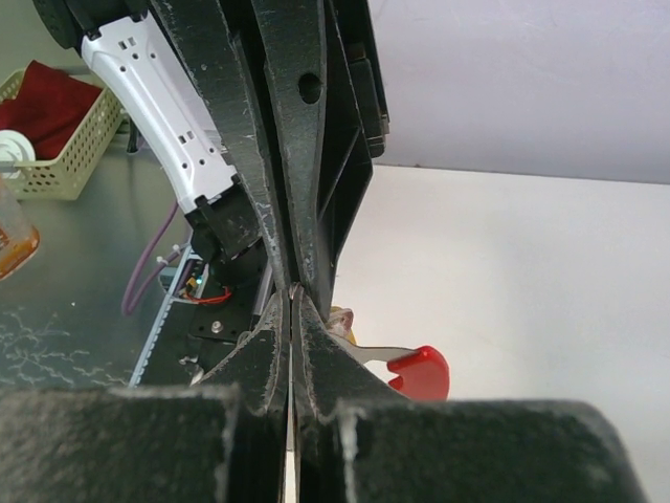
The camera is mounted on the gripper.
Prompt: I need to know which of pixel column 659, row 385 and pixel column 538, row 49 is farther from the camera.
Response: Pixel column 538, row 49

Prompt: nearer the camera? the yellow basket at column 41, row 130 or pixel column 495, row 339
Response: Pixel column 495, row 339

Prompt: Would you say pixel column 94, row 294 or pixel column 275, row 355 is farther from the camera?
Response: Pixel column 94, row 294

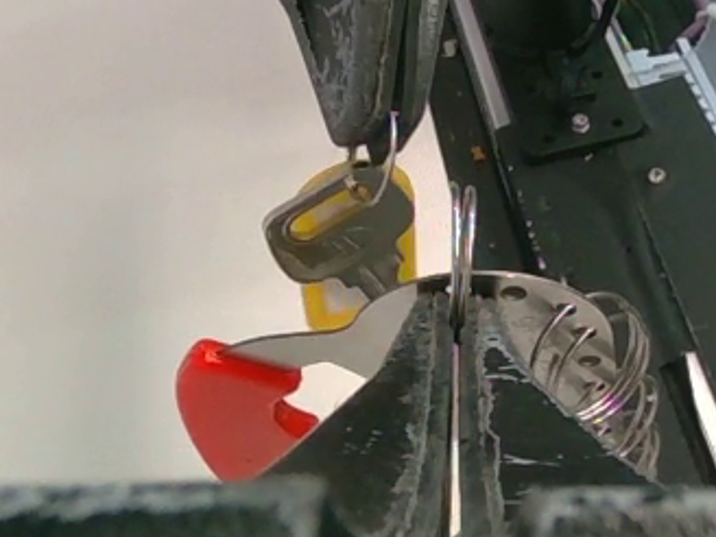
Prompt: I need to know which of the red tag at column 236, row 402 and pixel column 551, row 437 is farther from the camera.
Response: The red tag at column 236, row 402

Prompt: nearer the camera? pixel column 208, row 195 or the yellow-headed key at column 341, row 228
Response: The yellow-headed key at column 341, row 228

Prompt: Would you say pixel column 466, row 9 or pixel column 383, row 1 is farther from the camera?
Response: Pixel column 466, row 9

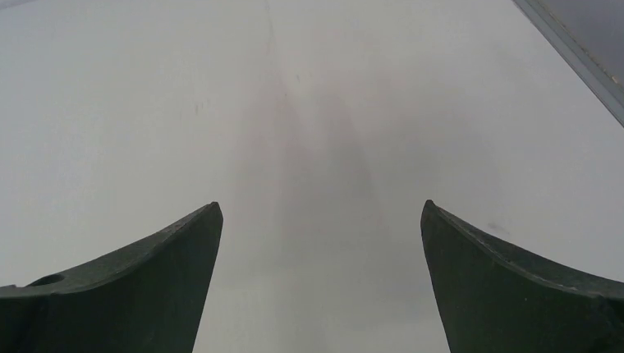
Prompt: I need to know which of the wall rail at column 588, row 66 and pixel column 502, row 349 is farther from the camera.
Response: The wall rail at column 588, row 66

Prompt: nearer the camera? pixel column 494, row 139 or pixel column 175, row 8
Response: Pixel column 494, row 139

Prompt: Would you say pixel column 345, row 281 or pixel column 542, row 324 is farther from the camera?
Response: Pixel column 345, row 281

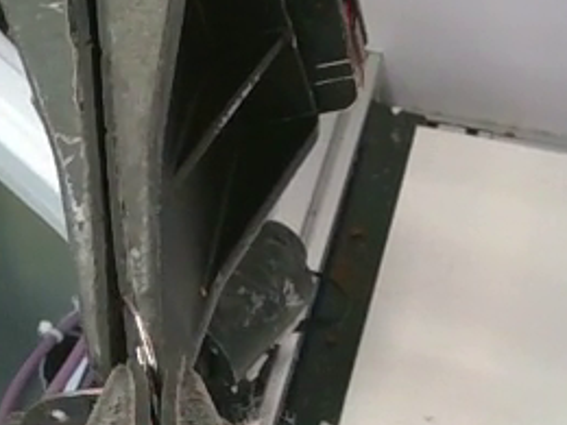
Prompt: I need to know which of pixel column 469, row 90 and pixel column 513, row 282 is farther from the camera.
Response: Pixel column 469, row 90

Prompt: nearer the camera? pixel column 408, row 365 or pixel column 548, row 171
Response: Pixel column 408, row 365

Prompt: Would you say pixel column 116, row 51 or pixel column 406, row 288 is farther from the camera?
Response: Pixel column 406, row 288

